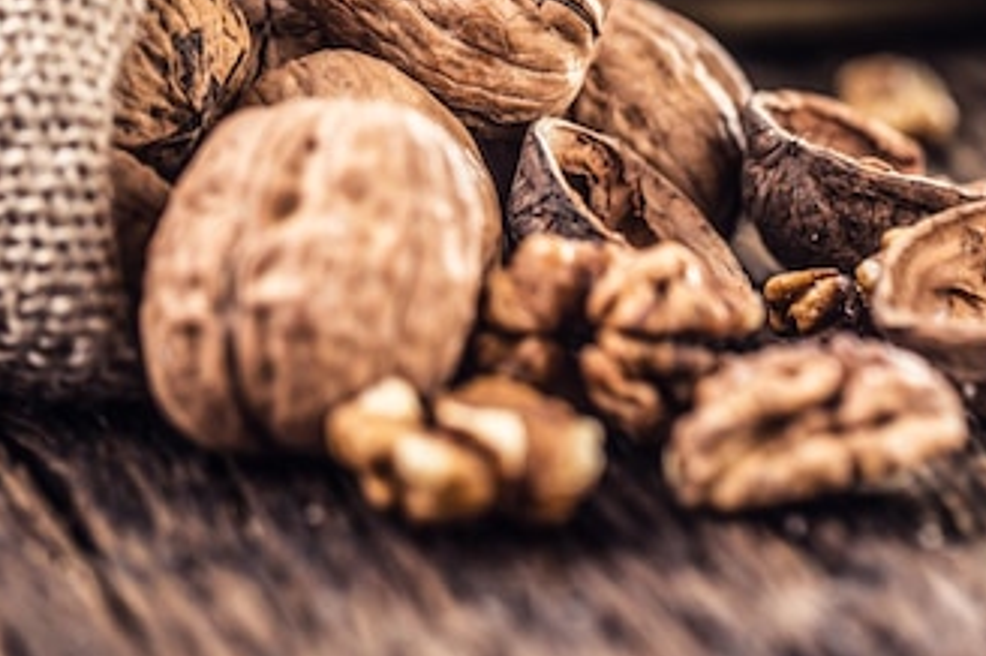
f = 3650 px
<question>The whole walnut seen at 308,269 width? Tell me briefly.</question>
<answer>Maybe 3.2 cm.</answer>
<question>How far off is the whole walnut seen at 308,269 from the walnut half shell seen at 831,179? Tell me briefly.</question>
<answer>Estimated: 7.4 cm.</answer>
